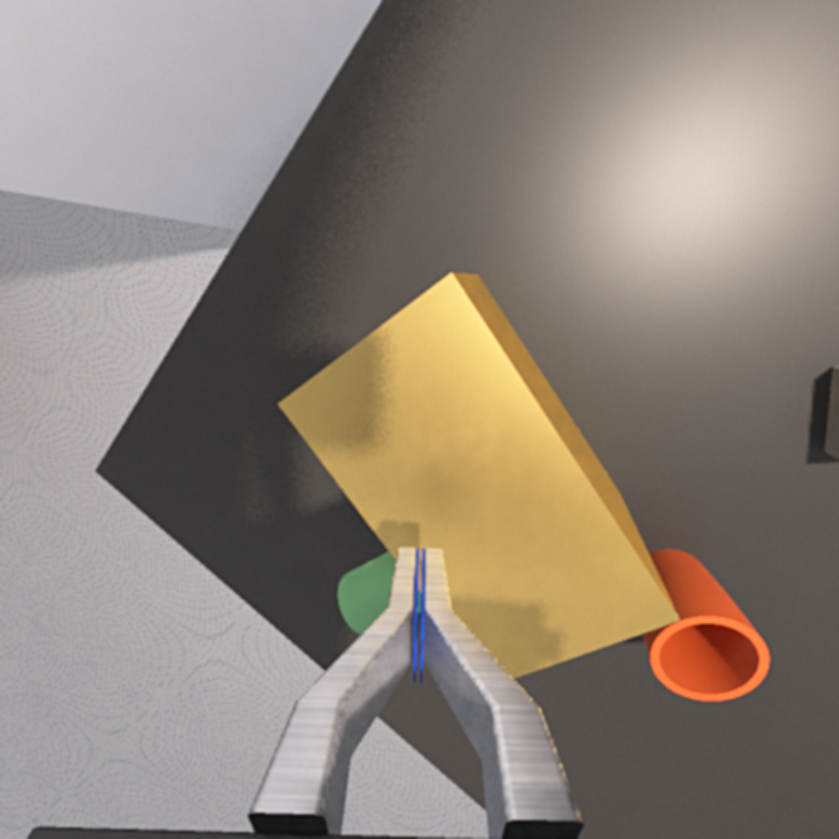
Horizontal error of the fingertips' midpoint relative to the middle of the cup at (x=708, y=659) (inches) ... 5
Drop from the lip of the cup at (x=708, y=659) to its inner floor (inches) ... 2
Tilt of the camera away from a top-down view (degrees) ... 21
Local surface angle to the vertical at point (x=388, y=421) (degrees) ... 90
